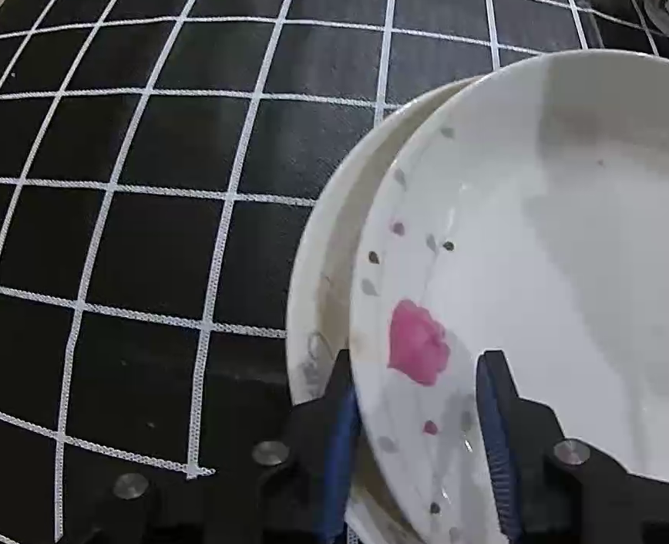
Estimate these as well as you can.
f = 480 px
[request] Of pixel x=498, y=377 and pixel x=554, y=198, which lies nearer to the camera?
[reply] pixel x=498, y=377
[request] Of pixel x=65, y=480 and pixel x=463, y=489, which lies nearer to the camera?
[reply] pixel x=463, y=489
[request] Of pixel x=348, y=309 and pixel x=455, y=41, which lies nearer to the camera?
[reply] pixel x=348, y=309
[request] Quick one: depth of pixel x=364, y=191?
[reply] approx. 129 millimetres
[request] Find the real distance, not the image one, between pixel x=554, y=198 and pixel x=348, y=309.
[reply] approx. 79 millimetres
